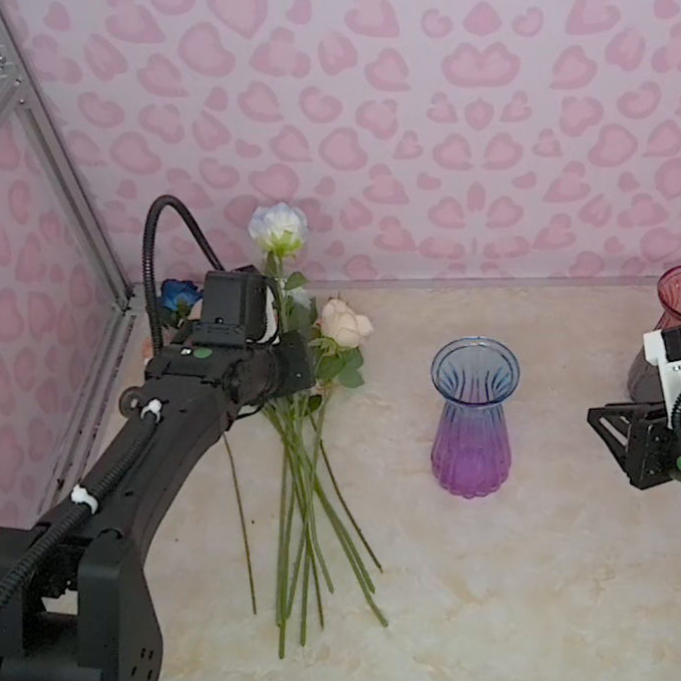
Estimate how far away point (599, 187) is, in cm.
112.7
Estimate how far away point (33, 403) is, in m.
1.048
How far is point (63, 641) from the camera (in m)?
0.470
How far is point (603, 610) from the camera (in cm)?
89.3
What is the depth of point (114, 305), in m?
1.267
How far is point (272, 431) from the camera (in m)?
1.050
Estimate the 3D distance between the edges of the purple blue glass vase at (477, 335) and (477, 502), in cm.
23.9
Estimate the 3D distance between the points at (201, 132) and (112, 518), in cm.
71.4
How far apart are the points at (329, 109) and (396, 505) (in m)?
0.546
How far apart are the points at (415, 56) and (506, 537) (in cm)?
63.6
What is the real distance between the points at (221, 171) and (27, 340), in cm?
35.8
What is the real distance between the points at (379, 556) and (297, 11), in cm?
68.8
